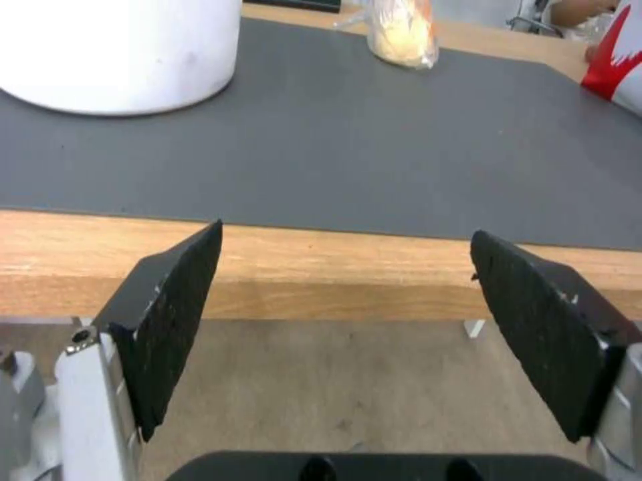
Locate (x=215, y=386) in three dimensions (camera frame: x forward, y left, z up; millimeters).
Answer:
(859, 277, -282)

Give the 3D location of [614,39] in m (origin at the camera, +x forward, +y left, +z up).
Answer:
(0.435, -0.396, 0.206)

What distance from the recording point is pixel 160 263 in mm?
94

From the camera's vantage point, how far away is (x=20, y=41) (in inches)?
7.86

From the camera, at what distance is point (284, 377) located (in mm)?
894

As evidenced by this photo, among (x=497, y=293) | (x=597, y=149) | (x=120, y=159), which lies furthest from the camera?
(x=597, y=149)

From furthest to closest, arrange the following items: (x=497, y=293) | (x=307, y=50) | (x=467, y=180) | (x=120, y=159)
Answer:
(x=307, y=50) → (x=467, y=180) → (x=120, y=159) → (x=497, y=293)

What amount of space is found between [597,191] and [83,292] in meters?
0.356

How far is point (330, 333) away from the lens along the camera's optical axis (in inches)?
39.85

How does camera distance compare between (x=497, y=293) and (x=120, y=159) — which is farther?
(x=120, y=159)

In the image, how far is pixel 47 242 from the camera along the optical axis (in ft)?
0.507

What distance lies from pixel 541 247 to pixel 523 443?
0.828 m

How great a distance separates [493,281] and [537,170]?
208 millimetres

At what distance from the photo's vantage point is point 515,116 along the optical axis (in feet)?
1.158

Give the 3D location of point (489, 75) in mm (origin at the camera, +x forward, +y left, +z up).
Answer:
(449, -234, 175)

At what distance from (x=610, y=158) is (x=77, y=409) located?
16.44 inches

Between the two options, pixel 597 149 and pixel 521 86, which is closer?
pixel 597 149

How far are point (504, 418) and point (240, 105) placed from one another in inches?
36.49

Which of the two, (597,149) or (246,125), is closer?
(246,125)

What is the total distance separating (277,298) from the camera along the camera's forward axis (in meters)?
0.163

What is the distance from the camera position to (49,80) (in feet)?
0.696

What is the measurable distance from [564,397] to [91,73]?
27.4 cm

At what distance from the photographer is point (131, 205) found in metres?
0.177
